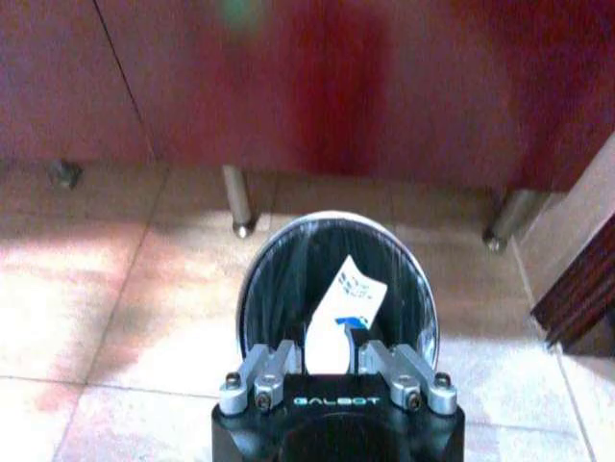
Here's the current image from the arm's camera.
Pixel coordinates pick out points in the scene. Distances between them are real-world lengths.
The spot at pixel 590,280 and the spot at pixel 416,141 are 33.8cm apart.
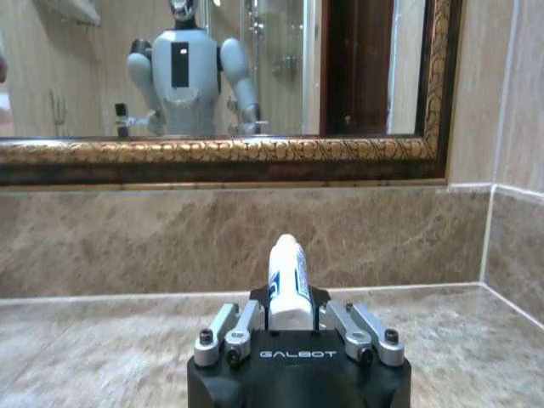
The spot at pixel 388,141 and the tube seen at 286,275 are 26.9cm apart.
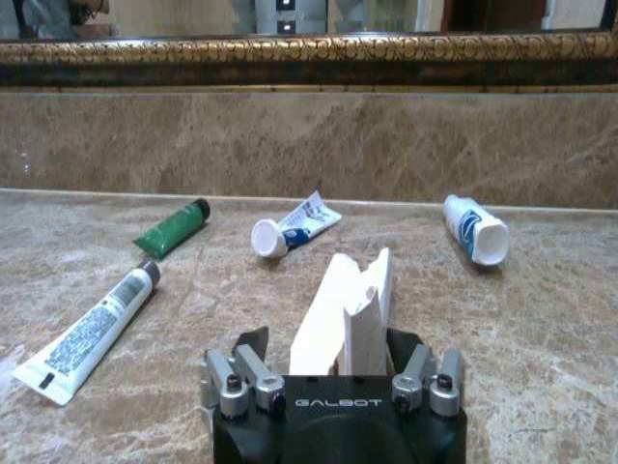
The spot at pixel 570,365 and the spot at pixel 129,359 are 31.0cm apart.
